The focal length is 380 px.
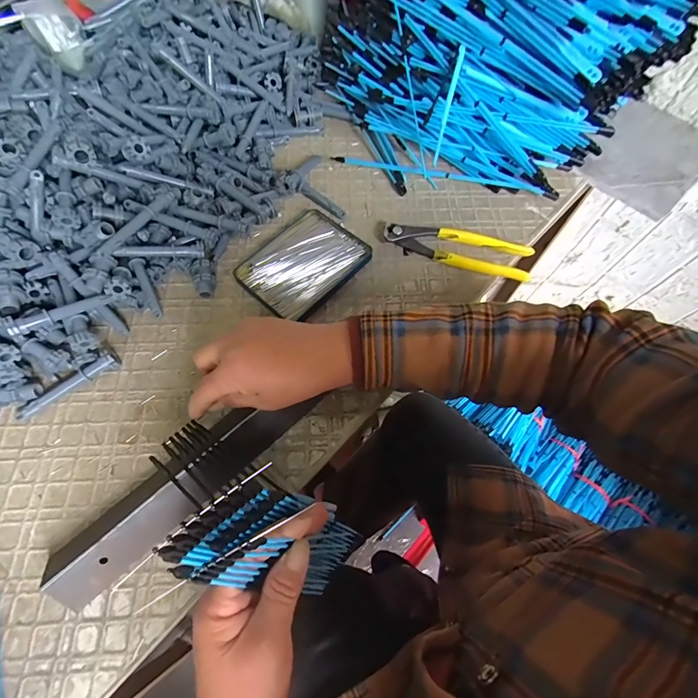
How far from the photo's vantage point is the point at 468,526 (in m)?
0.49

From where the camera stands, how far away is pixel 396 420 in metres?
0.58

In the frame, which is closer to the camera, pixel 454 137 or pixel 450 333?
pixel 450 333

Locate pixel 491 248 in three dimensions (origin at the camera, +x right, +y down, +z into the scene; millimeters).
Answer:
(161, -114, 430)

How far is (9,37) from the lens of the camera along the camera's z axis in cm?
50.6

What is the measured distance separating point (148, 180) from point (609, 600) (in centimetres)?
51.3

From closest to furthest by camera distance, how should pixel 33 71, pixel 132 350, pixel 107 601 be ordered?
1. pixel 107 601
2. pixel 132 350
3. pixel 33 71

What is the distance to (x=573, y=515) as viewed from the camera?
49.4 cm

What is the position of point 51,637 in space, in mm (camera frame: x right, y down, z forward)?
(-220, 214, 281)

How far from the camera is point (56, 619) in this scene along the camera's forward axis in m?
0.28

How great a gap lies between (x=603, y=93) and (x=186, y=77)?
457mm

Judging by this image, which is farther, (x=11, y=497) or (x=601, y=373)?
(x=11, y=497)

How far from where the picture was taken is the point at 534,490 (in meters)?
0.50

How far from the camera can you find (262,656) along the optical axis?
20.8 cm

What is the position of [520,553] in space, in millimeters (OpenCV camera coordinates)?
(191, 228, 424)

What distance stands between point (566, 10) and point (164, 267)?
489 mm

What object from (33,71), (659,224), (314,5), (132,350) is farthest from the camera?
(659,224)

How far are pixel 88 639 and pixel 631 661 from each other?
345 millimetres

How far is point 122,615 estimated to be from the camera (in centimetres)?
28.7

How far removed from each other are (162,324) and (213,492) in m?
0.18

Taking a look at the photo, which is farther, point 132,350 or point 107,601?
point 132,350

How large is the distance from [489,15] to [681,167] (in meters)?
0.32

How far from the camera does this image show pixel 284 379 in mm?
282
